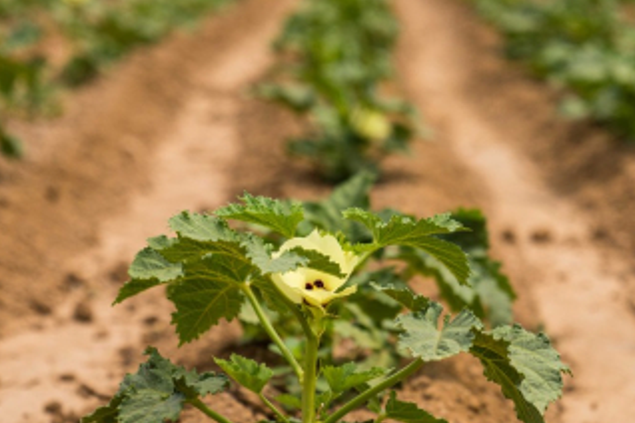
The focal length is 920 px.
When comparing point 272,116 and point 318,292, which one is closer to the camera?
point 318,292

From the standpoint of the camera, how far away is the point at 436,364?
371 centimetres

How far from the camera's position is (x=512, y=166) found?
6910 mm

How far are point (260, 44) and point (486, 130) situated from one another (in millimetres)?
4026

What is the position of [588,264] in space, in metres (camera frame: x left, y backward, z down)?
(-1.51, -5.23, 0.29)

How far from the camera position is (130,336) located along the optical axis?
4.14m

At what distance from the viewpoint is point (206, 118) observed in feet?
25.7

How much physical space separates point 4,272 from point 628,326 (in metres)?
3.08

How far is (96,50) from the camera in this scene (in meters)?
7.70

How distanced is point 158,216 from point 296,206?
358cm

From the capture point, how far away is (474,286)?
9.73 ft

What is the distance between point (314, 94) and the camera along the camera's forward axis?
5.57m

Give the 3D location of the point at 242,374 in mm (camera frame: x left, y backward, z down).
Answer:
(180, -2237, 386)

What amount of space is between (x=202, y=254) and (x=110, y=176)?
420cm

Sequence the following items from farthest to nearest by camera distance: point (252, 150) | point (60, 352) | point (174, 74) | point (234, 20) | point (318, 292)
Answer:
point (234, 20)
point (174, 74)
point (252, 150)
point (60, 352)
point (318, 292)

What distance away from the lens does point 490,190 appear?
6297 mm

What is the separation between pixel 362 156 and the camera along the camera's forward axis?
551 cm

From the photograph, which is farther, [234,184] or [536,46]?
[536,46]

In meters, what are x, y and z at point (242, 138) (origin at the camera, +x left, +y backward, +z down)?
(0.58, -7.11, -0.57)

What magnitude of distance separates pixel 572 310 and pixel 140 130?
3749 millimetres

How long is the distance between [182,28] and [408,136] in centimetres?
539

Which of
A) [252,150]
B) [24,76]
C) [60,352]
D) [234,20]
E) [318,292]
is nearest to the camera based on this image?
[318,292]
